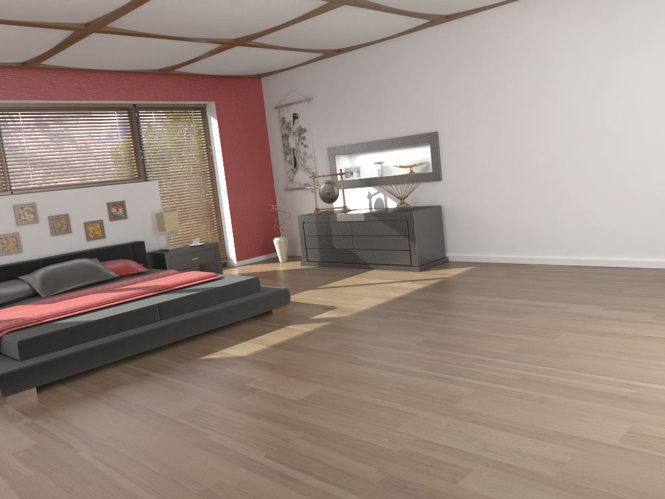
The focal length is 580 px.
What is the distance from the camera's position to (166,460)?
237 centimetres

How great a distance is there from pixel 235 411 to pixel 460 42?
4.36 meters

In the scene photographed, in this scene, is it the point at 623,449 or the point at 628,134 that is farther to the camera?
the point at 628,134

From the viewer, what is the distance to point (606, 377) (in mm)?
2699

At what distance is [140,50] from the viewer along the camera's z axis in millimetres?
5117

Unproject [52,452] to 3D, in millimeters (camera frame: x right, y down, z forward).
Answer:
(-1246, 904, 2566)

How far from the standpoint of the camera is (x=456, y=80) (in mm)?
5735

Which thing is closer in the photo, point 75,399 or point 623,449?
point 623,449

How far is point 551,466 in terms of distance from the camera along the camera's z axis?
2.01 m

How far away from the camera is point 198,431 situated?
262cm

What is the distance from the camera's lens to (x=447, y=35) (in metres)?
5.72

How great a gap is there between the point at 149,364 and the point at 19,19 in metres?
2.55

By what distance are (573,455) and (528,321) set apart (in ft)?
5.64

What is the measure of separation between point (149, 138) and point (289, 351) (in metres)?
4.19

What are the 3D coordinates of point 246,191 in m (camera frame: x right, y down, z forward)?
(-1.13, -0.76, 7.58)

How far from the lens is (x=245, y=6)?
4.17 meters

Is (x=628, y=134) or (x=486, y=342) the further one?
(x=628, y=134)

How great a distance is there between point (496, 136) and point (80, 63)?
4.02 meters

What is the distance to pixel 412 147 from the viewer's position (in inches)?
258

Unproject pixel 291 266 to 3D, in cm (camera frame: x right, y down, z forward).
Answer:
(-50, 21, 698)

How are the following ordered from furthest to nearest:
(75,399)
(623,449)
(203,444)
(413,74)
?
(413,74) > (75,399) > (203,444) > (623,449)

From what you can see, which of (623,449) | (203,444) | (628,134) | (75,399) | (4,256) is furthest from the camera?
(4,256)

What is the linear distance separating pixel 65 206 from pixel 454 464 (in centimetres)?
503
